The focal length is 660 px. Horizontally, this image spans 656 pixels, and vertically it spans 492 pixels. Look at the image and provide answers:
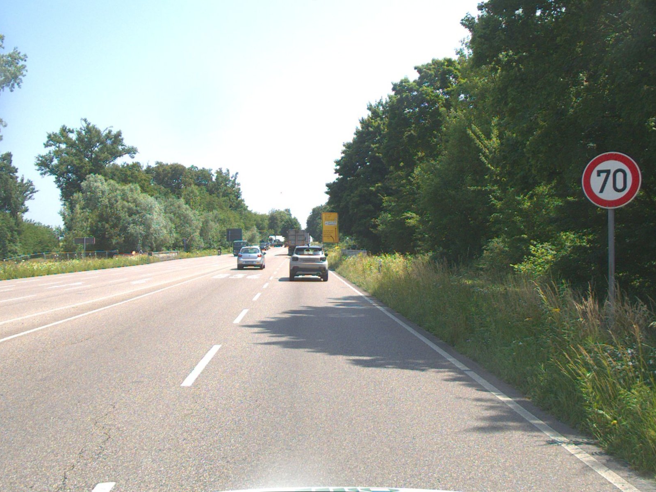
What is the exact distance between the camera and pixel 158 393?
7.06 m

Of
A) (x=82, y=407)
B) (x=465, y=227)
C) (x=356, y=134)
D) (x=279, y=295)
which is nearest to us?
(x=82, y=407)

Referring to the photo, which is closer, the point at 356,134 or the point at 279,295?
the point at 279,295

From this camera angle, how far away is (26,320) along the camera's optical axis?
14526 mm

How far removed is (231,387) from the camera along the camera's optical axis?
7359 mm

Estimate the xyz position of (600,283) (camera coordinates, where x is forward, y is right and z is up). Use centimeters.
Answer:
(2106, 856, -114)

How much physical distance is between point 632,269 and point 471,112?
22032 millimetres

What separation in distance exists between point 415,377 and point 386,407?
146 cm

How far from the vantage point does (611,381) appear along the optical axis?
5.59 metres

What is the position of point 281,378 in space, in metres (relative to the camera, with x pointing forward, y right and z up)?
(7.94, -0.56, -1.51)

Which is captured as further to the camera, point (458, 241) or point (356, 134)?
point (356, 134)

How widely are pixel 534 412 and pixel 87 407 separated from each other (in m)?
4.36

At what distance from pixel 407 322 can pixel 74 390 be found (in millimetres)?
8302

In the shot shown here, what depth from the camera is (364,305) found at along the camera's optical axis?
18112mm

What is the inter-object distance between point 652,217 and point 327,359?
1520 cm

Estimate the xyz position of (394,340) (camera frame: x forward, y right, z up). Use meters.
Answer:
(11.20, 1.12, -1.53)

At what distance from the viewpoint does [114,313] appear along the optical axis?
15587 mm

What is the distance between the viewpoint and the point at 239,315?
1532cm

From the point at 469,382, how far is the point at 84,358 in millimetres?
5317

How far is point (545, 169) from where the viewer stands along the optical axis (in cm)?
1380

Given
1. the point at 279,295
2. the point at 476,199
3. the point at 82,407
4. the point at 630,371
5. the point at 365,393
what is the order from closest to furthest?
1. the point at 630,371
2. the point at 82,407
3. the point at 365,393
4. the point at 279,295
5. the point at 476,199

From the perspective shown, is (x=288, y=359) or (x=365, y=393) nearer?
(x=365, y=393)

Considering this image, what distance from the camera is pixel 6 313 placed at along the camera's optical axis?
673 inches
